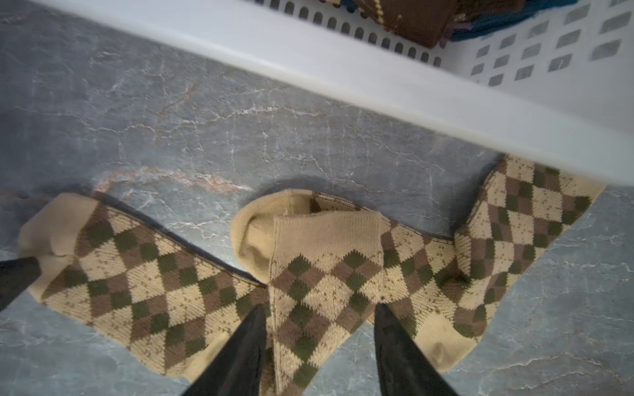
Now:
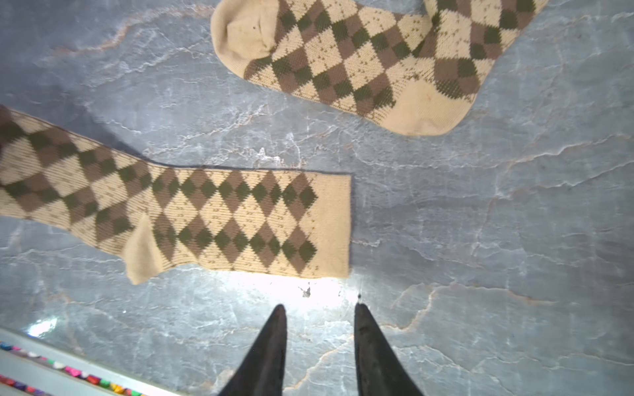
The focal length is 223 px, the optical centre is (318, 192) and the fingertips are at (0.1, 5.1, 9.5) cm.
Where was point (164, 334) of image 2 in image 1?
out of view
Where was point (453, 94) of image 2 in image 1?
[465, 334]
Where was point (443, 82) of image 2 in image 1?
[460, 324]
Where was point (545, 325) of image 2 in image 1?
out of view
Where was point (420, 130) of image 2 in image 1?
[435, 354]
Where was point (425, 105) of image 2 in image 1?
[441, 332]
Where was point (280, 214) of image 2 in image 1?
out of view
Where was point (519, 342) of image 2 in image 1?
out of view
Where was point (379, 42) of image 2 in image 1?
[408, 268]
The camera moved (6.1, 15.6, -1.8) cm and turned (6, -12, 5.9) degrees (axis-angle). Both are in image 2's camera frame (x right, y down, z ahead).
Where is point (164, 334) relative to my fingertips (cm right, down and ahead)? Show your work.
Same point in image 1: out of view, so can't triangulate
Depth by eye ≈ 18.6 cm
Right of the camera ≈ -12.9 cm
Down from the camera ≈ 11.1 cm
Offset = (right, down, depth) - fingertips = (-12.9, 11.1, 18.6) - (0.1, 5.1, 9.5) = (-13.0, 6.0, 9.1) cm
Is that point where the fingertips would close? no
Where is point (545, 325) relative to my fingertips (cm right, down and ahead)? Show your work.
Same point in image 1: out of view, so can't triangulate
Depth by eye ≈ 15.1 cm
Right of the camera ≈ 15.4 cm
Down from the camera ≈ 8.5 cm
Offset = (right, down, depth) - fingertips = (15.4, 8.5, 15.1) - (0.1, 5.1, 9.5) = (15.3, 3.4, 5.6) cm
Is that point where the fingertips would close? no
